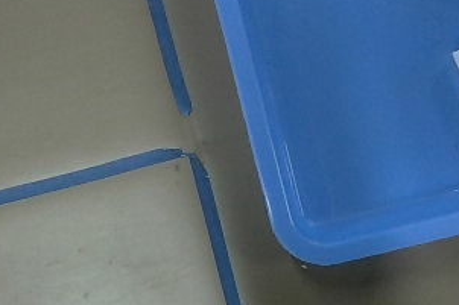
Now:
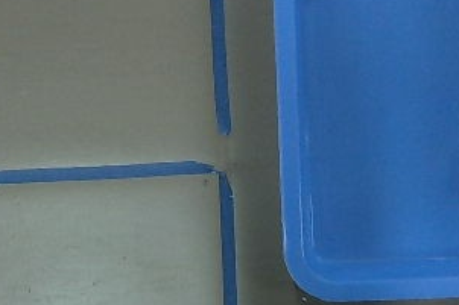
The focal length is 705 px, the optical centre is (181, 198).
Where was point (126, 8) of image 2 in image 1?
[56, 3]
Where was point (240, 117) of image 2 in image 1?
[198, 92]
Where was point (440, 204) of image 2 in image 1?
[424, 139]
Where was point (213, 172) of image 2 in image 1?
[183, 155]
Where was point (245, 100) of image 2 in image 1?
[199, 74]
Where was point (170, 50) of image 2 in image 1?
[111, 38]
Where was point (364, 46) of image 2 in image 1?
out of view
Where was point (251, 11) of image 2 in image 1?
out of view
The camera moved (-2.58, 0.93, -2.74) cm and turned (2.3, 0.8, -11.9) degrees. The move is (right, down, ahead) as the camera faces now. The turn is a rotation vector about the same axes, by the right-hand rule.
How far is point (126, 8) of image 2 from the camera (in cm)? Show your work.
Same point in image 1: (56, 3)
Lens distortion: small
Corrected for the turn = (56, 3) rotated by (-2.3, -0.8, 11.9) degrees = (87, 10)
Disparity in x = 87 - 126 = -39 px
Pixels from centre = 87 - 181 = -94 px
Depth = (focal length * move right - pixels from centre * move ahead) / disparity = (705 * (-2.58) - (-94) * (-2.74)) / (-39) = (-1818.9 - 257.56) / (-39) = -2076.46 / (-39) = 53.2 cm
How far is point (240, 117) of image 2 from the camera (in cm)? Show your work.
Same point in image 1: (198, 92)
Lens distortion: small
Corrected for the turn = (198, 92) rotated by (-2.3, -0.8, 11.9) degrees = (207, 125)
Disparity in x = 207 - 240 = -33 px
Pixels from centre = 207 - 181 = 26 px
Depth = (focal length * move right - pixels from centre * move ahead) / disparity = (705 * (-2.58) - 26 * (-2.74)) / (-33) = (-1818.9 - (-71.24)) / (-33) = -1747.66 / (-33) = 53.0 cm
